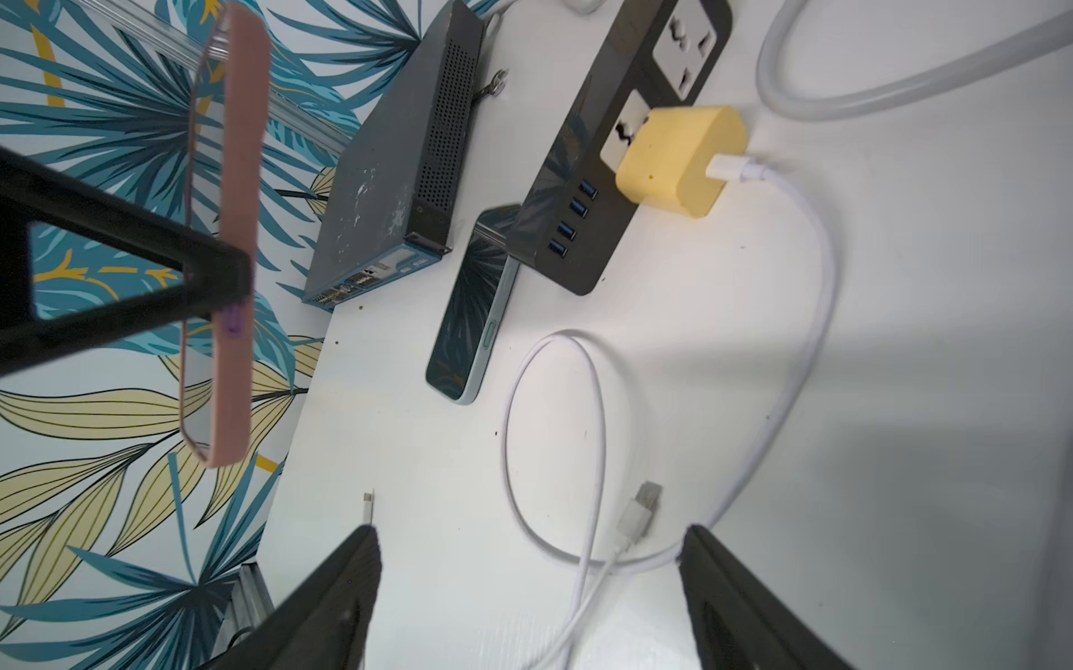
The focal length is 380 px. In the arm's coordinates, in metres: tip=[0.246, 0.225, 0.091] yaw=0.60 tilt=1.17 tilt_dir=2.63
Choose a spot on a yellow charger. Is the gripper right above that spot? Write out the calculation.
Yellow charger: pixel (679, 161)
Going straight down, the gripper lands at: (680, 550)
Offset right in the picture ≈ 0.043 m
Offset up in the picture ≈ 0.138 m
Picture right, in the arm's axes = (cos(yaw), sin(yaw)) = (cos(0.60), sin(0.60)) = (0.825, 0.565)
Picture up, in the arm's axes = (-sin(yaw), cos(yaw)) = (-0.565, 0.825)
Move = offset right * picture right + offset up * picture up = 0.043 * (0.825, 0.565) + 0.138 * (-0.565, 0.825) = (-0.042, 0.138) m
Goal = tip + move = (0.246, 0.225) + (-0.042, 0.138) = (0.204, 0.363) m
Length of the move = sqrt((-0.042)^2 + 0.138^2) = 0.144 m
Lined up (within 0.02 m)? 0.144 >= 0.02, so no
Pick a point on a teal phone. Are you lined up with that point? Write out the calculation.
Teal phone: pixel (470, 325)
Going straight down, the gripper lands at: (680, 550)
Offset right in the picture ≈ -0.133 m
Offset up in the picture ≈ 0.141 m
Picture right, in the arm's axes = (cos(yaw), sin(yaw)) = (cos(0.60), sin(0.60)) = (0.825, 0.565)
Picture up, in the arm's axes = (-sin(yaw), cos(yaw)) = (-0.565, 0.825)
Move = offset right * picture right + offset up * picture up = -0.133 * (0.825, 0.565) + 0.141 * (-0.565, 0.825) = (-0.189, 0.041) m
Goal = tip + move = (0.246, 0.225) + (-0.189, 0.041) = (0.057, 0.266) m
Length of the move = sqrt((-0.189)^2 + 0.041^2) = 0.193 m
Lined up (within 0.02 m)? 0.193 >= 0.02, so no
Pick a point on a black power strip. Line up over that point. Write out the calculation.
Black power strip: pixel (587, 192)
Going straight down, the gripper lands at: (680, 550)
Offset right in the picture ≈ 0.000 m
Offset up in the picture ≈ 0.148 m
Picture right, in the arm's axes = (cos(yaw), sin(yaw)) = (cos(0.60), sin(0.60)) = (0.825, 0.565)
Picture up, in the arm's axes = (-sin(yaw), cos(yaw)) = (-0.565, 0.825)
Move = offset right * picture right + offset up * picture up = 0.000 * (0.825, 0.565) + 0.148 * (-0.565, 0.825) = (-0.084, 0.122) m
Goal = tip + move = (0.246, 0.225) + (-0.084, 0.122) = (0.162, 0.347) m
Length of the move = sqrt((-0.084)^2 + 0.122^2) = 0.148 m
Lined up to begin with (within 0.02 m)? 0.148 >= 0.02, so no
